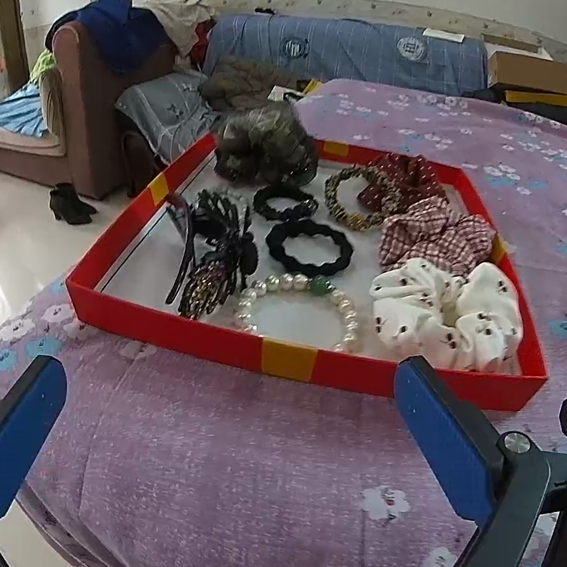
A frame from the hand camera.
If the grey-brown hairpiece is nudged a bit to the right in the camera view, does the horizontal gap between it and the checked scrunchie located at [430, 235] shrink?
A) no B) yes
B
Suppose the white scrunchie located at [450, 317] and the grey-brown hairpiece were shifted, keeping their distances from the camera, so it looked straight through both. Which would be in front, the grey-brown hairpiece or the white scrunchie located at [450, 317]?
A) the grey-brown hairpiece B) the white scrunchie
B
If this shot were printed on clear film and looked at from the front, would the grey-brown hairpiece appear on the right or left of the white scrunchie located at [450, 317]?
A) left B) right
A
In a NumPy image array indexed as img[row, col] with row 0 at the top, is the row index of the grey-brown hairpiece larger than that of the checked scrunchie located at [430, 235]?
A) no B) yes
A
